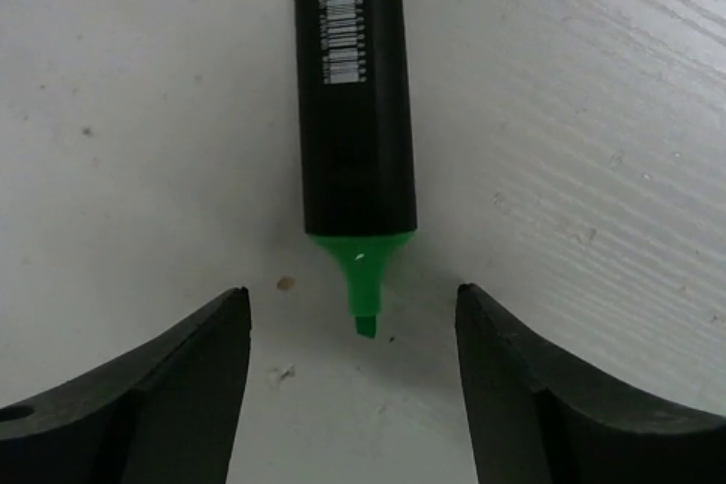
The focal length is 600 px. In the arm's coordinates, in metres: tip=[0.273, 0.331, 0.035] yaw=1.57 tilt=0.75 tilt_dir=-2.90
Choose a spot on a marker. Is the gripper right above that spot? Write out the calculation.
Marker: at (349, 21)
Going straight down, the gripper lands at: (353, 298)
Error right in the picture ~ 0.002 m
Error up in the picture ~ 0.065 m
Picture right, in the arm's axes = (cos(yaw), sin(yaw)) = (cos(1.57), sin(1.57)) = (0.001, 1.000)
Picture up, in the arm's axes = (-sin(yaw), cos(yaw)) = (-1.000, 0.001)
Move = error right * picture right + error up * picture up = 0.002 * (0.001, 1.000) + 0.065 * (-1.000, 0.001) = (-0.065, 0.002) m
Target = tip + move = (0.273, 0.331) + (-0.065, 0.002) = (0.208, 0.333) m
Length of the move = sqrt((-0.065)**2 + 0.002**2) = 0.065 m
Lined up (within 0.02 m)? 0.065 >= 0.02, so no
